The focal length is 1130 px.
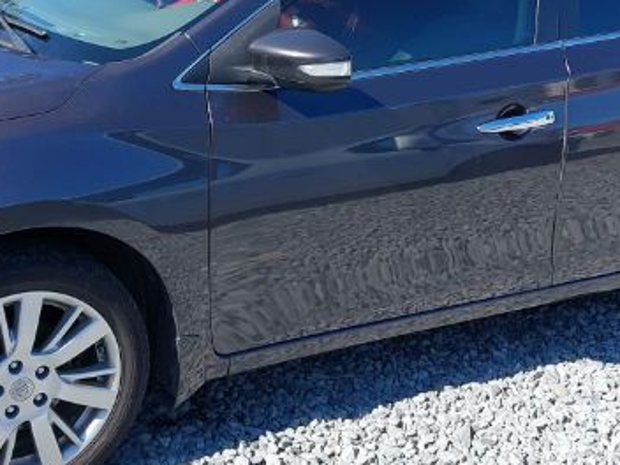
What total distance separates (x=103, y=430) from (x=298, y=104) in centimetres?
104

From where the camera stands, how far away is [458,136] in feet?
11.3

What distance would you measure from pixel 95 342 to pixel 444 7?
1.48 meters

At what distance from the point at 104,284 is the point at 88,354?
0.73 feet

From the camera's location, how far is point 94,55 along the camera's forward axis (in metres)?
3.13

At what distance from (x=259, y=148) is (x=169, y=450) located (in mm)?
945

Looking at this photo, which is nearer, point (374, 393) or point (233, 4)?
point (233, 4)

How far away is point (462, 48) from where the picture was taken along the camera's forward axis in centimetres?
349

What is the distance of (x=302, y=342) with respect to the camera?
134 inches

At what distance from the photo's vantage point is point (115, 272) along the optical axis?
3.09 metres

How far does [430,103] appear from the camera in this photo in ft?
11.1

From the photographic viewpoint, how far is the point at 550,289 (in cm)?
387

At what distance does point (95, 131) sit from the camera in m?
2.90

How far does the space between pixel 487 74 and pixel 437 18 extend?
23cm

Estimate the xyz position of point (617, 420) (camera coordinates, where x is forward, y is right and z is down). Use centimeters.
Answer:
(373, 98, 59)

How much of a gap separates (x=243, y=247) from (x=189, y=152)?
331mm

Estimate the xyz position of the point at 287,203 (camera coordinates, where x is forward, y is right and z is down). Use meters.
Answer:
(3.20, -0.06, -0.08)

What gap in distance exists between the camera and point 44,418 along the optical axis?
3024 mm

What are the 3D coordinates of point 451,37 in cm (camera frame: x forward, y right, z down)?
(349, 44, -61)
